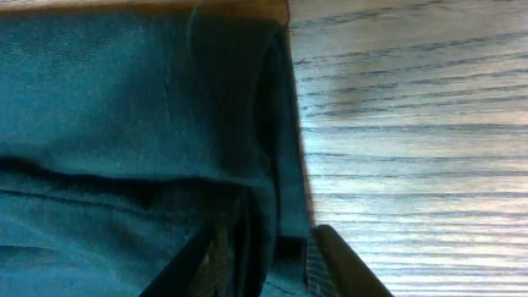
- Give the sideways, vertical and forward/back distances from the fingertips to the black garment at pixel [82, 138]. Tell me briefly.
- I'd say 5.4 centimeters left, 1.2 centimeters up and 2.9 centimeters forward.
